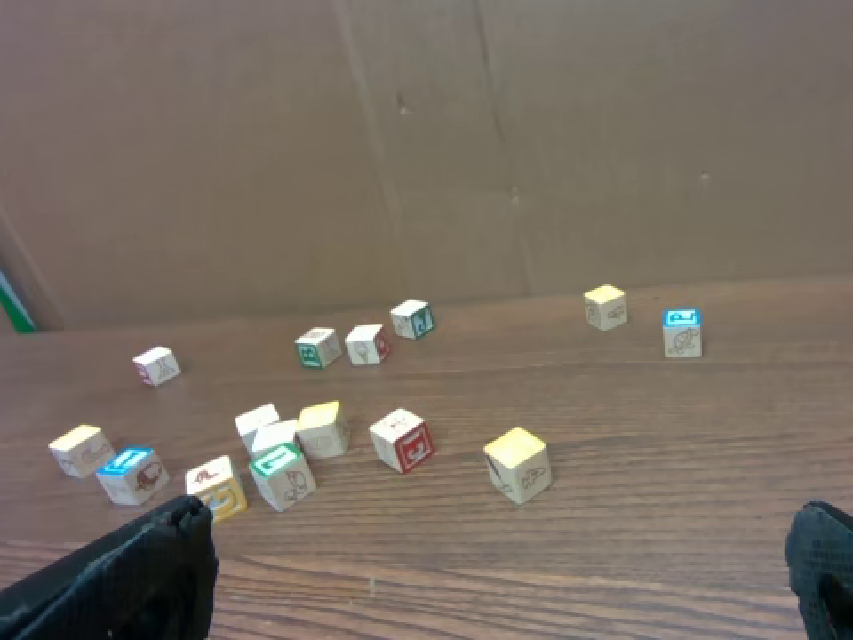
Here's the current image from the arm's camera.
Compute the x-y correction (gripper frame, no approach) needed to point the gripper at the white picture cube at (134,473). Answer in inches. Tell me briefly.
Go 11.1 inches to the left and 8.2 inches down.
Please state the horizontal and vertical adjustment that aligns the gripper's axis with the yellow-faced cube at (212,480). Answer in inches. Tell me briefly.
You'd move 8.2 inches to the left and 7.6 inches down.
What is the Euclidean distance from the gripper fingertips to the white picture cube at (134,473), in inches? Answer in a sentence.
The white picture cube at (134,473) is located 17.3 inches from the end effector's fingertips.
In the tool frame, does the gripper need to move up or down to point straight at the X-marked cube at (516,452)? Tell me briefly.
Shift down.
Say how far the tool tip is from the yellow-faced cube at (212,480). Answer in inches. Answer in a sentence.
The yellow-faced cube at (212,480) is located 14.5 inches from the end effector's fingertips.
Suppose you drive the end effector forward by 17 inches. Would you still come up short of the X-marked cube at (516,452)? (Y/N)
N
